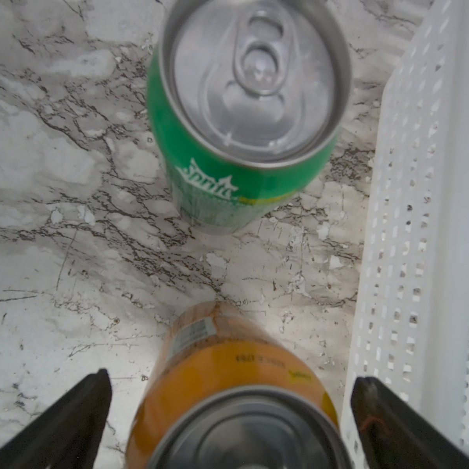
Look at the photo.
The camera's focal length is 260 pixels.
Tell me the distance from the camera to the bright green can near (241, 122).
7.0 cm
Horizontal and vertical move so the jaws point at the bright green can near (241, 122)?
right 0.3 cm, up 8.2 cm
